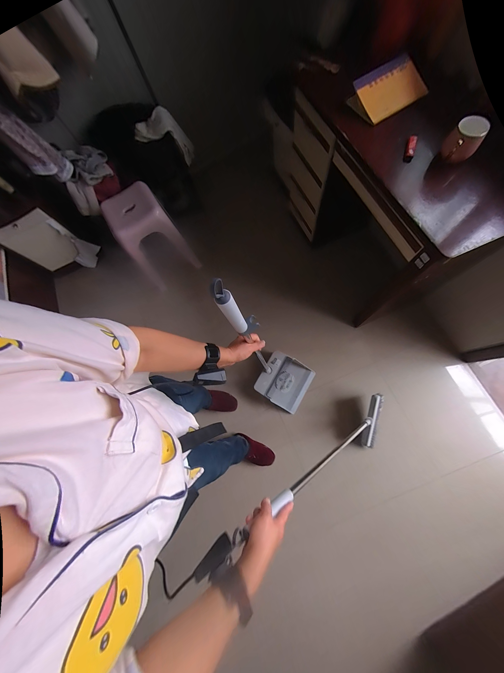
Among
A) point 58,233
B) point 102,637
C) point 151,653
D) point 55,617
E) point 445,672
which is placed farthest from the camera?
point 58,233

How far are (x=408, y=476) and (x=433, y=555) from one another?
301 millimetres

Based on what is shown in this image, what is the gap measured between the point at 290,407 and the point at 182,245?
1114 mm

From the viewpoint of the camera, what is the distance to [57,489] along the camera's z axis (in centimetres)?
15.6

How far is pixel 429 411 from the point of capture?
1157 millimetres

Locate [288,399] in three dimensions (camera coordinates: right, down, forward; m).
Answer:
(0.197, 0.338, 1.160)

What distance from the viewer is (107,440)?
0.21 m

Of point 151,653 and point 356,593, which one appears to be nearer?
point 151,653

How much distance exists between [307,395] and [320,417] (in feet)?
0.42

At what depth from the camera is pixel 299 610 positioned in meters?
1.01

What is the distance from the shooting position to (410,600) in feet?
3.03

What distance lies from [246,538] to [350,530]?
0.96m

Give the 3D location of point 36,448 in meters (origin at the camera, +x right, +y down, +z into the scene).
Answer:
(-0.158, 0.082, 0.157)

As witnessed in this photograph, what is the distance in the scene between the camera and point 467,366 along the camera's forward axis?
1110mm

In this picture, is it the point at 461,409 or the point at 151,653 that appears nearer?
the point at 151,653

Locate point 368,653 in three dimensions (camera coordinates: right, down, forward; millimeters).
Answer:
(486, 1315, 893)

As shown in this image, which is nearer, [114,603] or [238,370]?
[114,603]

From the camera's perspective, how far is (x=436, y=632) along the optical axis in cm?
90.4

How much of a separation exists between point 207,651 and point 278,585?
113.9cm

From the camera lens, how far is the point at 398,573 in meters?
0.96

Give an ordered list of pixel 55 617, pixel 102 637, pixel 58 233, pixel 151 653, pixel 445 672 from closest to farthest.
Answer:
pixel 55 617
pixel 102 637
pixel 151 653
pixel 445 672
pixel 58 233

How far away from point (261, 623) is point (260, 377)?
117.0 cm

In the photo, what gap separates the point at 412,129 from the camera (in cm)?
71.7
